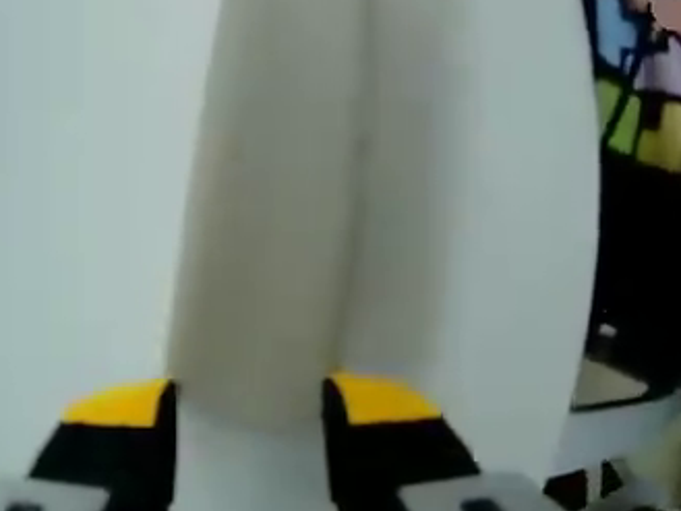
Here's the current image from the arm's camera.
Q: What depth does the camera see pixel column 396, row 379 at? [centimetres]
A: 16.5 cm
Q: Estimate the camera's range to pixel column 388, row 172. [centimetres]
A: 16.5 cm
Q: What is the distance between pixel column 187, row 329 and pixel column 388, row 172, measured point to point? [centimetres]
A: 9.5 cm
